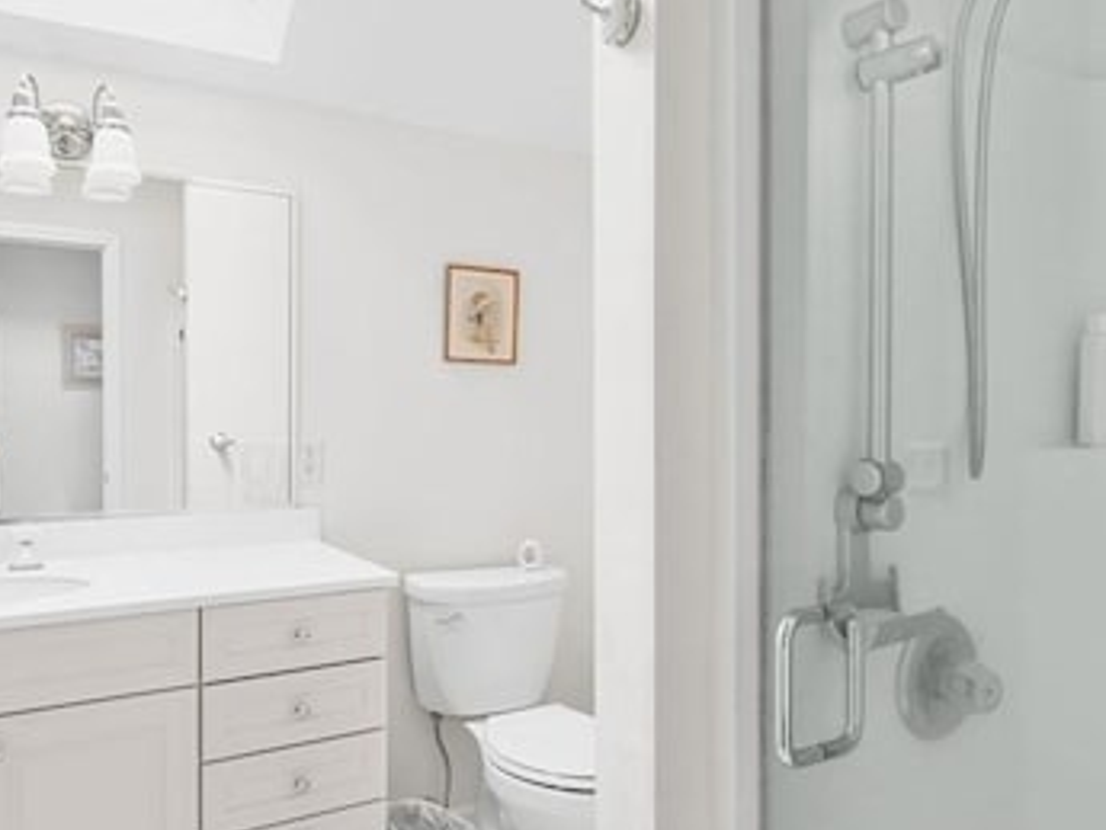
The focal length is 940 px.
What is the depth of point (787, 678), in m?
1.103
